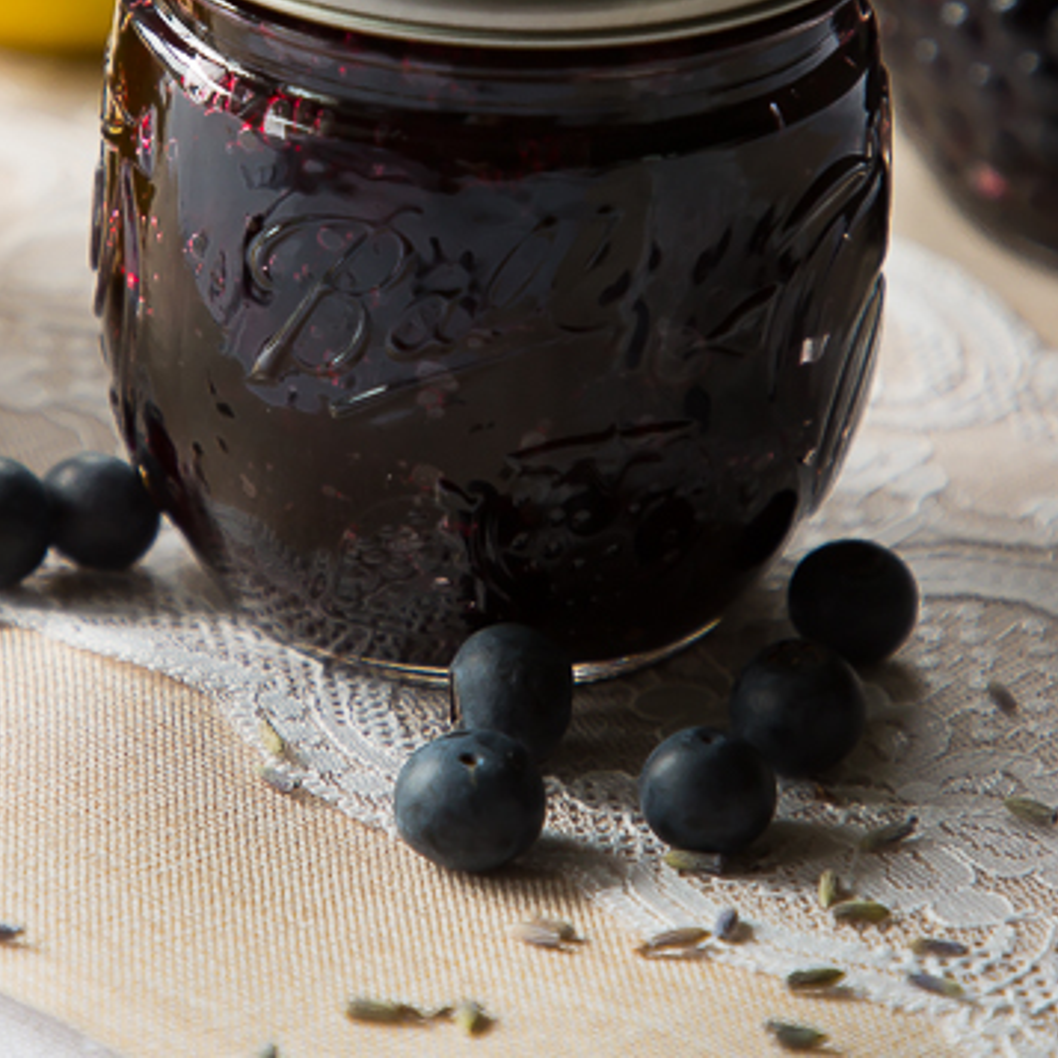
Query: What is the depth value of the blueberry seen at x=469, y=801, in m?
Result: 0.332 m
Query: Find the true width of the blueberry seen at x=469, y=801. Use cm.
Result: 1.4 cm
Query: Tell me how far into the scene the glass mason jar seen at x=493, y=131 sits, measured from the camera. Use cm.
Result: 32.5 cm
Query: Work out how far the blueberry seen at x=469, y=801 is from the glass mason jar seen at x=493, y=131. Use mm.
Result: 64 mm
